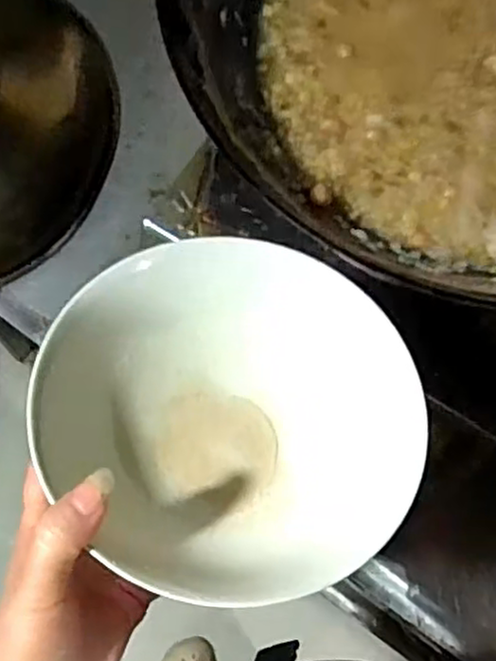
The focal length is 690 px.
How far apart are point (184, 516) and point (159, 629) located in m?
0.980

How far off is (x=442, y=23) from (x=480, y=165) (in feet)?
0.337

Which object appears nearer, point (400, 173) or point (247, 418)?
point (247, 418)

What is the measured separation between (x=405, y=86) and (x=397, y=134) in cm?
3.3

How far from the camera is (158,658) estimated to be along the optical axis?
1172mm

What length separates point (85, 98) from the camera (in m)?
0.681

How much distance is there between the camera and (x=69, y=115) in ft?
2.202

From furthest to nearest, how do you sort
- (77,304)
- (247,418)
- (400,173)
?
1. (400,173)
2. (247,418)
3. (77,304)

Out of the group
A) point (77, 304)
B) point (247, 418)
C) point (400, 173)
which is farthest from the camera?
point (400, 173)

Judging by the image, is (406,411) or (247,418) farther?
(247,418)

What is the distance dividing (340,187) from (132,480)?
8.71 inches

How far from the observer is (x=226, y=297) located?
374 mm

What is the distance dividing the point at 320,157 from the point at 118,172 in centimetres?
28.0

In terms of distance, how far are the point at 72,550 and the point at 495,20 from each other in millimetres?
422

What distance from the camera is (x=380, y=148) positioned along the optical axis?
1.494 ft

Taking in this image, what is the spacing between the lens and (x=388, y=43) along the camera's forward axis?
1.583 ft

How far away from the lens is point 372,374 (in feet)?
1.141

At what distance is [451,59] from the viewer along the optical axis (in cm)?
47.8

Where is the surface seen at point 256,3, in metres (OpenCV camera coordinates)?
(0.004, -0.198, 0.492)

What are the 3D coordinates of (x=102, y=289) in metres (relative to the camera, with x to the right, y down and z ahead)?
(-0.069, -0.017, 0.338)

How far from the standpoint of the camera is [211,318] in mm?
375

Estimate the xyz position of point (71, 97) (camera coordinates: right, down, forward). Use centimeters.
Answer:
(-16.0, -20.0, 67.6)

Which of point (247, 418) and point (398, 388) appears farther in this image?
point (247, 418)
